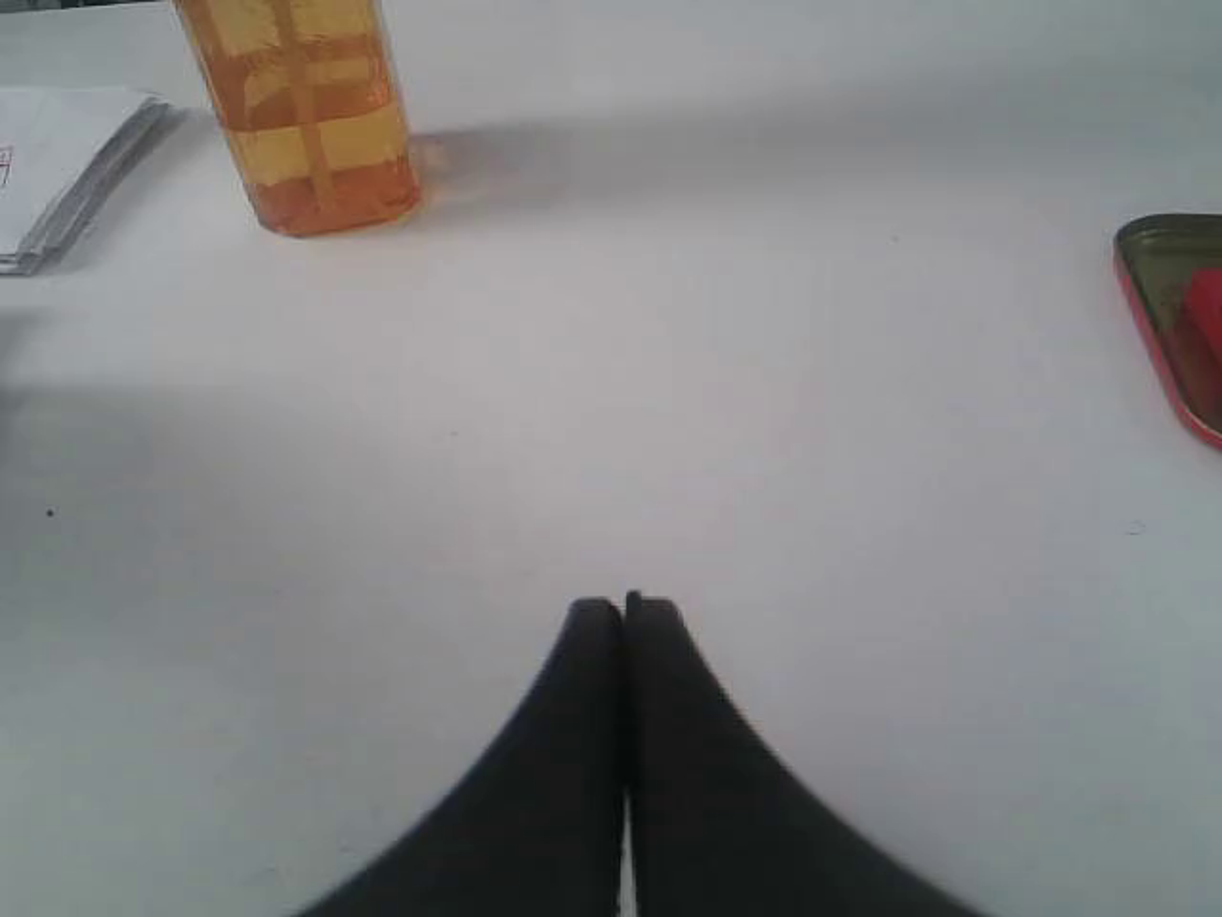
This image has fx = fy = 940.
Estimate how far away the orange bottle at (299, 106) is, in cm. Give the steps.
Real size ≈ 7.3 cm
Endpoints: (222, 126), (396, 82)
Apparent size = √((396 - 222)² + (126 - 82)²) = 179 px
Depth = focal length × real size / apparent size = 940 × 7.3 / 179 = 38.3 cm
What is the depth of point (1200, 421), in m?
0.305
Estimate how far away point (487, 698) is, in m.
0.254
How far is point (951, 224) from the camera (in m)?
0.407
